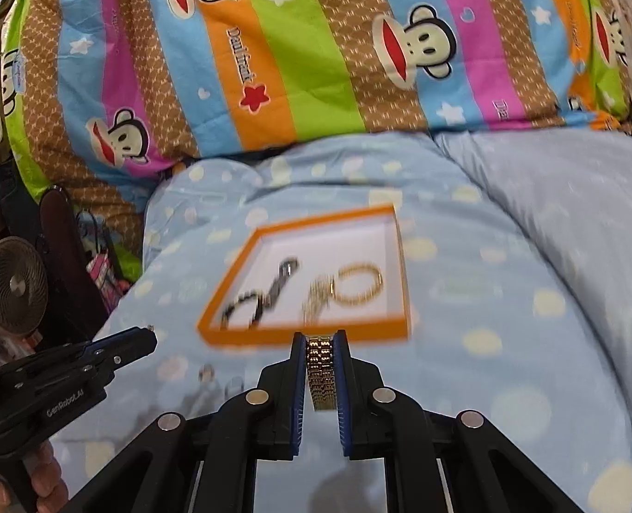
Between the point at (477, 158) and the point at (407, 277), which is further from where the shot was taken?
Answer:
the point at (477, 158)
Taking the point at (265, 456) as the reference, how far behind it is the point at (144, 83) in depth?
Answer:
50.2 cm
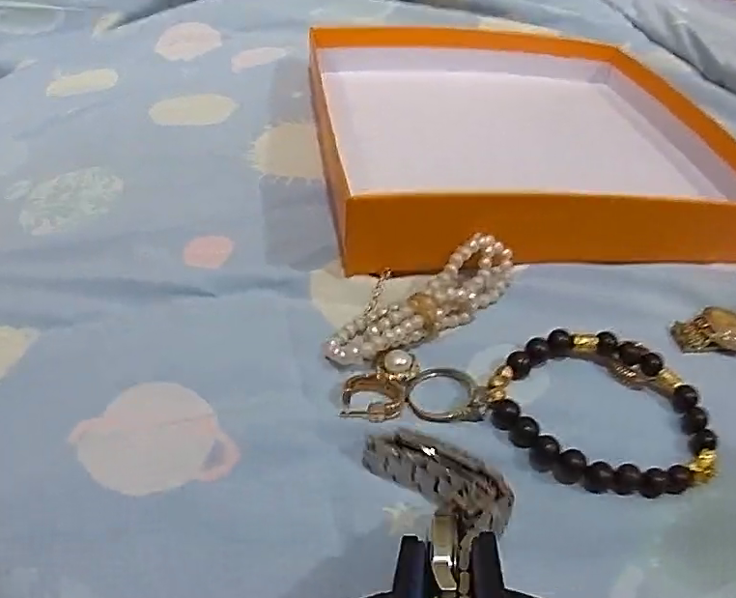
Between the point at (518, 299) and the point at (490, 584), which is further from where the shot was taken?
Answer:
the point at (518, 299)
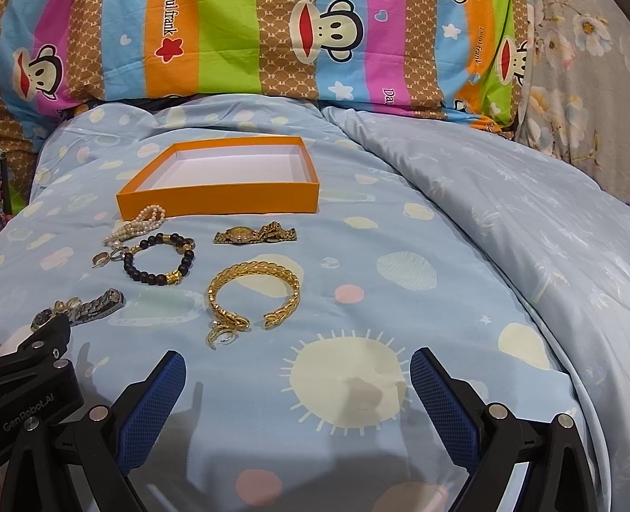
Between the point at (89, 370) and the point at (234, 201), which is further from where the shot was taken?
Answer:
the point at (234, 201)
